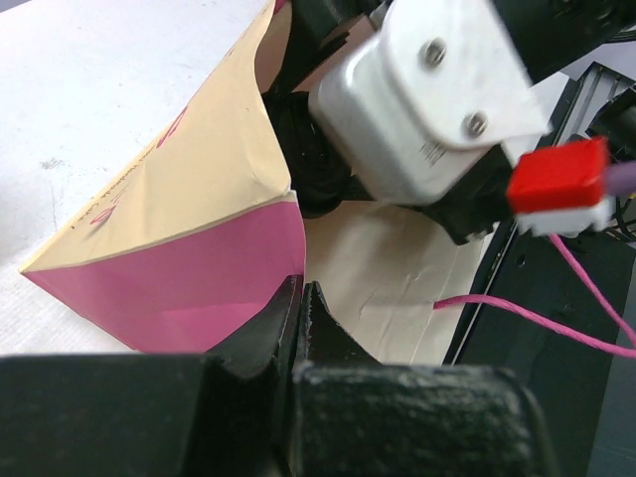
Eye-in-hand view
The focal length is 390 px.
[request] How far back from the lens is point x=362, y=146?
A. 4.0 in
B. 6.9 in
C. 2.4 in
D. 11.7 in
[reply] A.
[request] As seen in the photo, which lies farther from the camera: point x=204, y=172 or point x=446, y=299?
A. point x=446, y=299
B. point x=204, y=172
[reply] A.
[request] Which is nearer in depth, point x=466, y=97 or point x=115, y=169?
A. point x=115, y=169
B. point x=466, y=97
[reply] B.
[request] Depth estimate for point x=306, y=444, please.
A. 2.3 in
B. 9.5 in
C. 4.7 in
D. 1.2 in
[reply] D.
